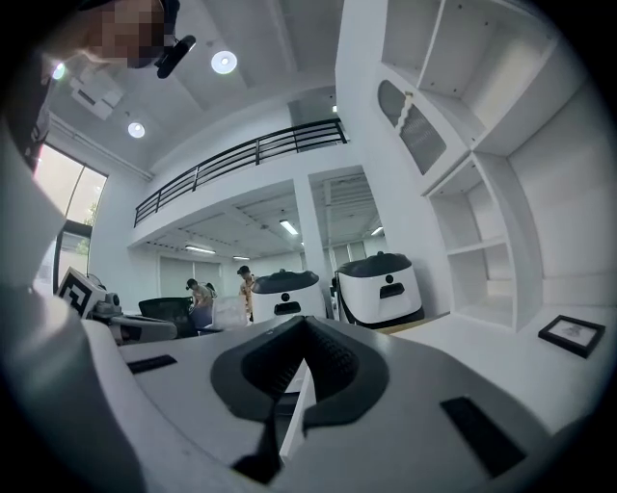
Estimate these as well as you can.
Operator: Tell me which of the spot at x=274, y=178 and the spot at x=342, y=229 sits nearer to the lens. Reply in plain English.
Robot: It looks like the spot at x=274, y=178 is nearer.
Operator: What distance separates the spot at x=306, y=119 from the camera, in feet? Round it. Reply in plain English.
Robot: The camera is 10 feet from the spot at x=306, y=119.
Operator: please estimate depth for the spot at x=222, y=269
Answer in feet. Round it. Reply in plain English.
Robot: I'd estimate 20 feet.
